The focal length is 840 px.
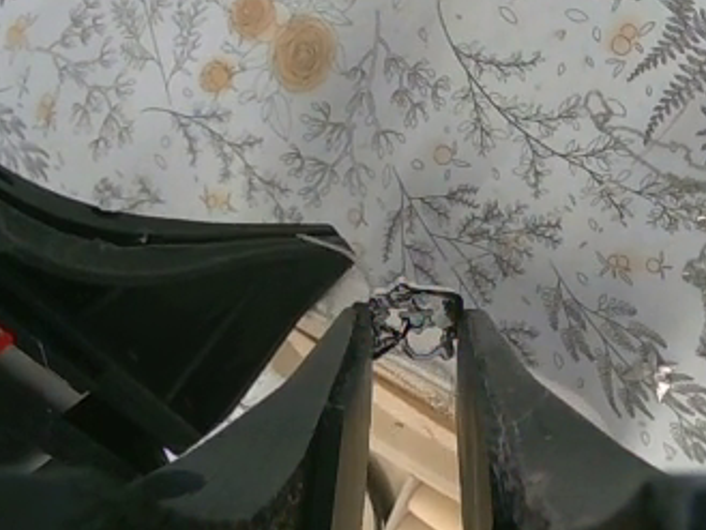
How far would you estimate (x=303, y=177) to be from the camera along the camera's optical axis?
426mm

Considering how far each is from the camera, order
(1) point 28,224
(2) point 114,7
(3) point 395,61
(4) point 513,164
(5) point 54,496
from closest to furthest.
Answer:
(5) point 54,496 < (1) point 28,224 < (4) point 513,164 < (3) point 395,61 < (2) point 114,7

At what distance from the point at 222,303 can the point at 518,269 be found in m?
0.153

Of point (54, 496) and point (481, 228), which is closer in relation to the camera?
point (54, 496)

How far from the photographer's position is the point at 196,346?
266mm

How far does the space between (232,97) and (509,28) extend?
0.156m

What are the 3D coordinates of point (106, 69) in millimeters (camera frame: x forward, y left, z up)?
(495, 143, 114)

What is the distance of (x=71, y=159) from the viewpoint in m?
0.509

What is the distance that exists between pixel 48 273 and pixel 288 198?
21.5cm

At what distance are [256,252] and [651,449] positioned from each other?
0.614ft

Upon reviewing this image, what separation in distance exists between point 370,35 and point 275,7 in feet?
0.198

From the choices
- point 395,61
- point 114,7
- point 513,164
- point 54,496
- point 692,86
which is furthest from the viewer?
point 114,7

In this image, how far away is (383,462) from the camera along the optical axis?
14.63 inches

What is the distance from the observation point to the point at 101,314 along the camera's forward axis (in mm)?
240

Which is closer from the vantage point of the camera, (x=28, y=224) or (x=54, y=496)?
(x=54, y=496)

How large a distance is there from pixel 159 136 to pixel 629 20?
26.2cm

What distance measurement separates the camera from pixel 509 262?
371 millimetres

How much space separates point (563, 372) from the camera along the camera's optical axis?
1.178 feet

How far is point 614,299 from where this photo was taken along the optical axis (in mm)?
348

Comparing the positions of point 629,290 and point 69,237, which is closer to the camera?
point 69,237

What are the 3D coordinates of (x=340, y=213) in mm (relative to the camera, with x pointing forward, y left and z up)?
(415, 6, 26)

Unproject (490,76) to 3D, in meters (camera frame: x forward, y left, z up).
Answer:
(0.375, -0.062, 0.086)

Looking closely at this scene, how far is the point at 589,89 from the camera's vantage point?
1.155 feet
